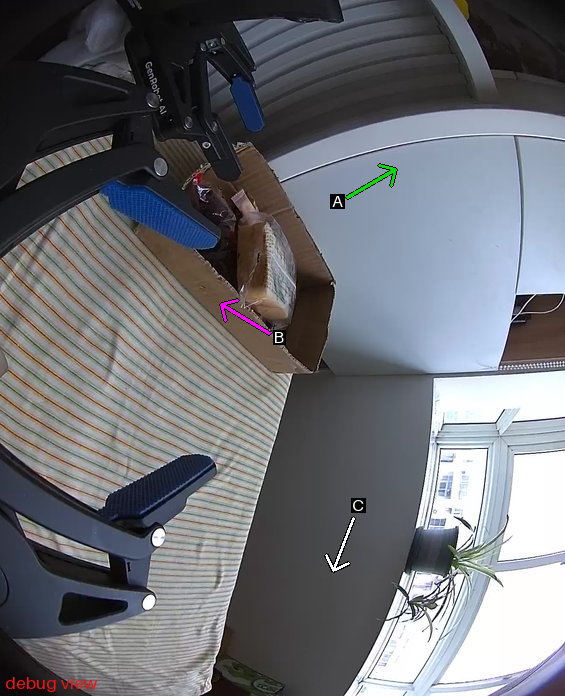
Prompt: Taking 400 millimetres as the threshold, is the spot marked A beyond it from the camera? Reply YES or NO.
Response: NO

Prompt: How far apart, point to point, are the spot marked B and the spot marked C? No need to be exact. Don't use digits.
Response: Six hundred sixty-four millimetres

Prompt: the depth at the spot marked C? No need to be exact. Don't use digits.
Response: Four hundred eighty-eight millimetres

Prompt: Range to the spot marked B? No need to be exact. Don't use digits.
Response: Two hundred twenty millimetres

